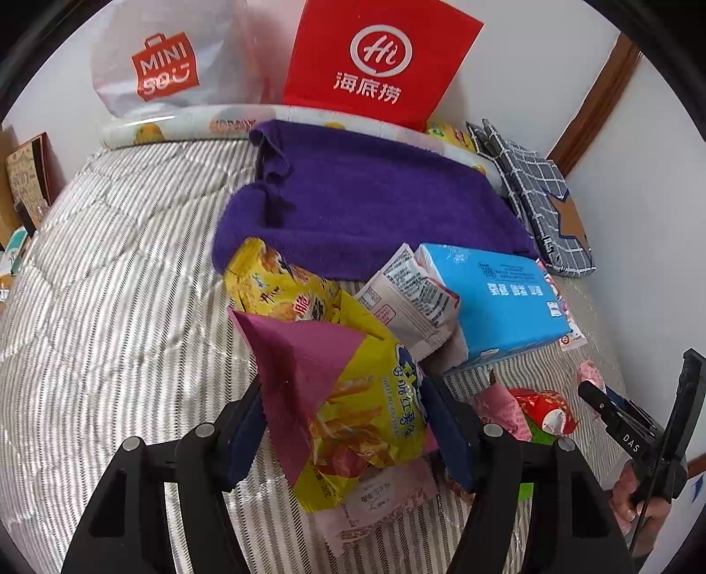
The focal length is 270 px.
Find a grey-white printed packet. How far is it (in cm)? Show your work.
Location: (410, 296)
Edges: (379, 269), (448, 339)
Span in the image = sqrt((448 - 379)^2 + (339 - 269)^2) = 98 px
Real span ≈ 6.3 cm
Distance = focal length * real span / span in the image = 270 * 6.3 / 98 = 17.4 cm
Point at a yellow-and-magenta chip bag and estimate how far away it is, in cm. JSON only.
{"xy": [353, 397], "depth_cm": 9.4}
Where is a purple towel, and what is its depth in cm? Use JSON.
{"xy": [366, 203], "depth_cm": 27.1}
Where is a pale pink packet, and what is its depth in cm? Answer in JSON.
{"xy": [375, 503], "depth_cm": 11.9}
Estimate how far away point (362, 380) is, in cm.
9.6
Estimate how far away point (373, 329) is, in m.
0.119
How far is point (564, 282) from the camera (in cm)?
35.8
